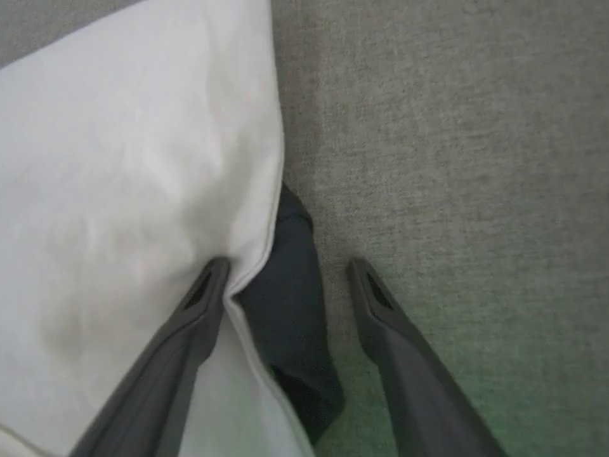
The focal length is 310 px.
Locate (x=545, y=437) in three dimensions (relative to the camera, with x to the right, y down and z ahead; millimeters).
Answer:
(66, 57, 81)

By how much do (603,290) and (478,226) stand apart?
0.036 metres

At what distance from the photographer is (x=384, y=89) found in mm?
113

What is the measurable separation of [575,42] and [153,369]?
156mm

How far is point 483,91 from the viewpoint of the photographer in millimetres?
105

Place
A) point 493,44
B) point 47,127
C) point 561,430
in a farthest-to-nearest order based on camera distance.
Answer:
point 47,127 → point 493,44 → point 561,430

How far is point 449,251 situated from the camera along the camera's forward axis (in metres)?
0.095

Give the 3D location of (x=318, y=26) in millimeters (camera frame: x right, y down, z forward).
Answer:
(5, -79, 128)

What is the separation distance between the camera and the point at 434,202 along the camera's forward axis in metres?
0.099

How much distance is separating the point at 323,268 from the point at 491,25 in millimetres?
101

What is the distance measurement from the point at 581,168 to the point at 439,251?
1.85 inches

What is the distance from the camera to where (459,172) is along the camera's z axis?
100 millimetres

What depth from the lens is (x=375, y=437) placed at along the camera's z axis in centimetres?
9.0

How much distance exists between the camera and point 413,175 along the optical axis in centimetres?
10.3

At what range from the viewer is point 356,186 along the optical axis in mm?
106

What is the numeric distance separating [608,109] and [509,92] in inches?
1.12

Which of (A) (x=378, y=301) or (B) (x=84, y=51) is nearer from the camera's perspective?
(A) (x=378, y=301)

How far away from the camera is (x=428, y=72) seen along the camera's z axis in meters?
0.111

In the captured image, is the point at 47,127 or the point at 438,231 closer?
the point at 438,231

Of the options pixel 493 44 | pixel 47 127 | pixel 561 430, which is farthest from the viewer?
pixel 47 127

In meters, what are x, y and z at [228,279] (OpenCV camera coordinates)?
(-0.026, 0.017, 0.103)

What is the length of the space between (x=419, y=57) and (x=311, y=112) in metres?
0.042

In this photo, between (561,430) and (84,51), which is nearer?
(561,430)
